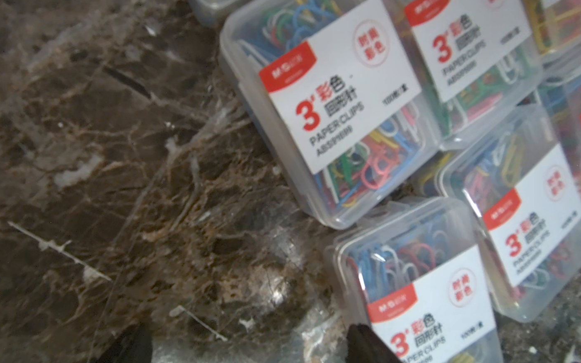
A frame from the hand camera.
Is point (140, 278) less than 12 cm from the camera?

yes

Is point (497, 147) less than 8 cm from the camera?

no

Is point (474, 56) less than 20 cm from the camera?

yes

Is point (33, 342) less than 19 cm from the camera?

yes

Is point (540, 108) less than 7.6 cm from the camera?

no

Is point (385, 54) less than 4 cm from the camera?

no

